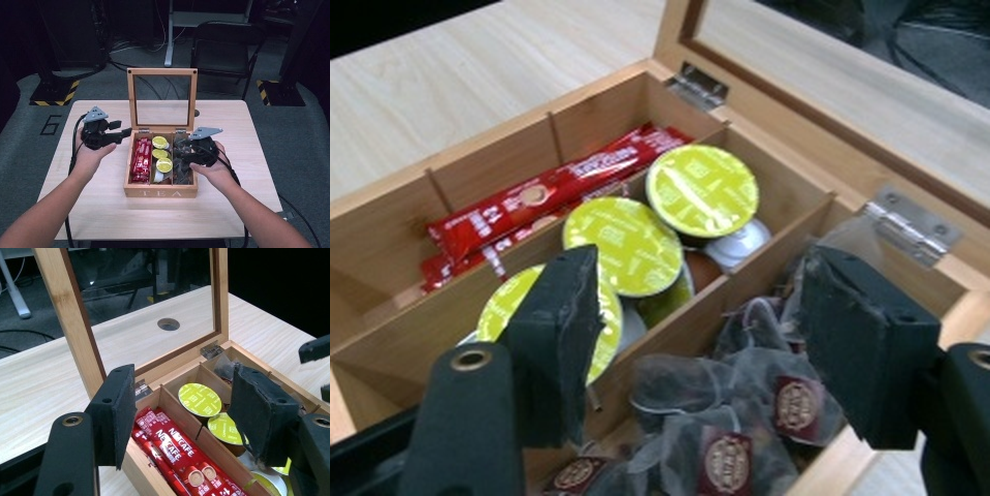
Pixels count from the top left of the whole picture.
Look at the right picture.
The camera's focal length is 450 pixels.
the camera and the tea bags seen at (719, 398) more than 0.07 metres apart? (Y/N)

Y

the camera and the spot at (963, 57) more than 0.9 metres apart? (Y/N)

Y

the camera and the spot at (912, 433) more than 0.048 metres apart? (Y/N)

Y

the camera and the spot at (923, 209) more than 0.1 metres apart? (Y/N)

Y

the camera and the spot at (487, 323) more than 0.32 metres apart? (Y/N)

N

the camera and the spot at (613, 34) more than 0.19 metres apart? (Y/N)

Y

